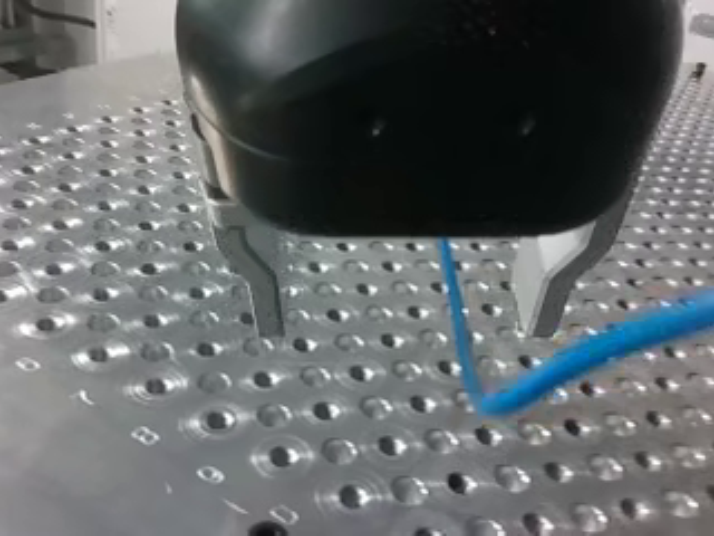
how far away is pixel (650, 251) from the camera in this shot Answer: 29.9 centimeters from the camera.
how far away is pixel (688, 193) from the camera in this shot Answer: 36.5 centimeters from the camera.
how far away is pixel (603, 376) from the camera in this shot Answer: 21.5 centimeters from the camera.
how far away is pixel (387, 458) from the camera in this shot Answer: 17.0 centimeters from the camera.
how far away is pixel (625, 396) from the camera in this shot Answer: 20.9 centimeters from the camera.
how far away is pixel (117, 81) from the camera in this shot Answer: 36.3 centimeters from the camera.
